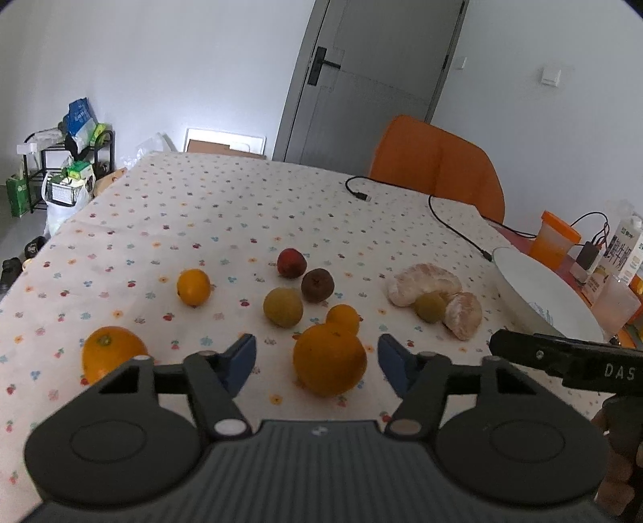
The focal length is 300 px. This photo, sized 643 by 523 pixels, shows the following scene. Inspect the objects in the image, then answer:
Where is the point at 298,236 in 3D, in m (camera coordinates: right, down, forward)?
(-0.022, -0.034, 0.313)

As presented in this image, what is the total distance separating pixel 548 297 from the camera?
1.150 ft

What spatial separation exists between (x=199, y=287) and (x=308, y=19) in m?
1.673

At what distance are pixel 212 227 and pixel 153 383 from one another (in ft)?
0.755

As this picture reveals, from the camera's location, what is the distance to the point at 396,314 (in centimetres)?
24.8

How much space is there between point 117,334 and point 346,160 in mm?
1739

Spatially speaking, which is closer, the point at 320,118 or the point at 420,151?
the point at 420,151

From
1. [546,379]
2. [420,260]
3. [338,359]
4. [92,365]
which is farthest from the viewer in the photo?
[420,260]

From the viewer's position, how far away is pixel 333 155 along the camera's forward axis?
1.673m

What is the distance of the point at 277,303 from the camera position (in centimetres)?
19.5

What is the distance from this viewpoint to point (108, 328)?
12.3 cm

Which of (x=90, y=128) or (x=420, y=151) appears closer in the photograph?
(x=420, y=151)

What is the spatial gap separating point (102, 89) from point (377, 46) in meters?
1.596

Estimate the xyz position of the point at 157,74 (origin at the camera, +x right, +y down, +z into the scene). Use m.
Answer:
(-0.891, -1.064, 1.203)

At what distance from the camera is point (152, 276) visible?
205 mm

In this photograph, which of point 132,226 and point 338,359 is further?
point 132,226

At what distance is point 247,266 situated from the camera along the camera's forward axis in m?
0.250

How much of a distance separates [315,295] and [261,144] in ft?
5.085

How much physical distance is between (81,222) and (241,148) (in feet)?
4.828

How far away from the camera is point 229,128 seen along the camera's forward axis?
1.488 metres

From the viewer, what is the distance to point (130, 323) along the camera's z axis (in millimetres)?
165

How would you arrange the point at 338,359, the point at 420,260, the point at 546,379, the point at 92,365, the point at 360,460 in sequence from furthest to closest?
the point at 420,260
the point at 546,379
the point at 338,359
the point at 92,365
the point at 360,460

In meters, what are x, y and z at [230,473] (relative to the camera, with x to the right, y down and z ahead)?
(-0.016, 0.037, 0.044)
